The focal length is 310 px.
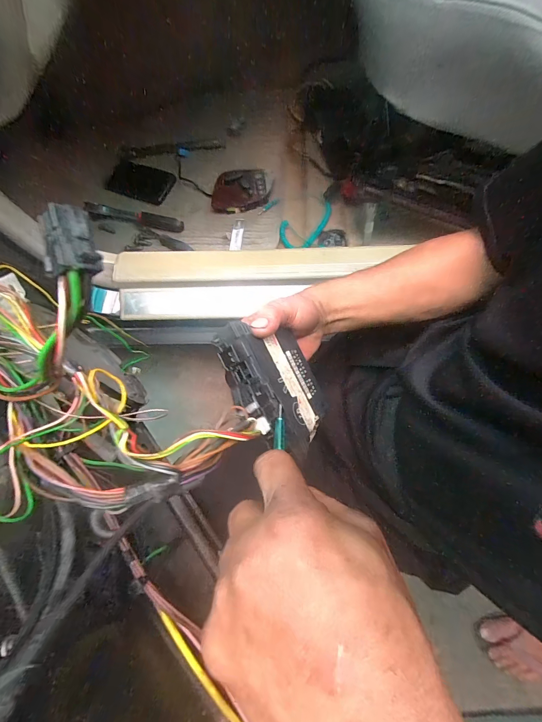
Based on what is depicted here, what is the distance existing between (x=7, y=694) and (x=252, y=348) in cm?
20.4

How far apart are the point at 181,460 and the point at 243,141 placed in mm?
754

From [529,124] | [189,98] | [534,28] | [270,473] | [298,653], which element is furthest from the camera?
[189,98]

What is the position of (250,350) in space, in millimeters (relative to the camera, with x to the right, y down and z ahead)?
(-16, -8, 250)

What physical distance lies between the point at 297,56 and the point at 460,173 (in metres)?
0.354

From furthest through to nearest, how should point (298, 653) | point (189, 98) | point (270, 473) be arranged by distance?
1. point (189, 98)
2. point (270, 473)
3. point (298, 653)

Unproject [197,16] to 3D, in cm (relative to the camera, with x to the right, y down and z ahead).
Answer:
(-11.1, -51.9, 46.7)

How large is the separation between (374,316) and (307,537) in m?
0.281

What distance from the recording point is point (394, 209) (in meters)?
0.541

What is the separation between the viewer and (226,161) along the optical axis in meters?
0.724

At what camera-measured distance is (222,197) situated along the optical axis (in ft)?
2.138

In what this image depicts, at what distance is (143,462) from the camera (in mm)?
171

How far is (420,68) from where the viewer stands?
0.331m

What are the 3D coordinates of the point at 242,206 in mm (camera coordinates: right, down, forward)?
(-59, -321, 645)

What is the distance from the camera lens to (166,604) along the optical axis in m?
0.205

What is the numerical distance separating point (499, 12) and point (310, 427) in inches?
16.25

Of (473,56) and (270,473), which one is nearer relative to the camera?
(270,473)

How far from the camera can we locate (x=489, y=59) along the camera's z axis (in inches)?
12.41

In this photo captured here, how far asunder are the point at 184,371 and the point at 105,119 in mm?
562

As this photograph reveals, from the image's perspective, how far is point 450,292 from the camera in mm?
346

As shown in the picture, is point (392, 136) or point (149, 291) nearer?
point (392, 136)

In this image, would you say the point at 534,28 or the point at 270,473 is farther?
the point at 534,28

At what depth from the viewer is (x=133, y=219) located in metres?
0.660
